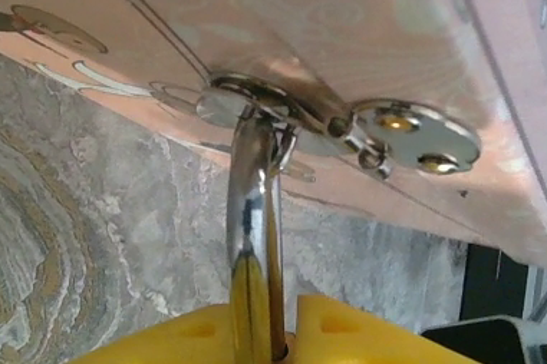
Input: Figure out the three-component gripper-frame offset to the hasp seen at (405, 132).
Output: right by 0.7 in, then up by 1.6 in, then back by 0.3 in
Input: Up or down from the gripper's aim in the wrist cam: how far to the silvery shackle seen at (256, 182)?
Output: up by 1.4 in
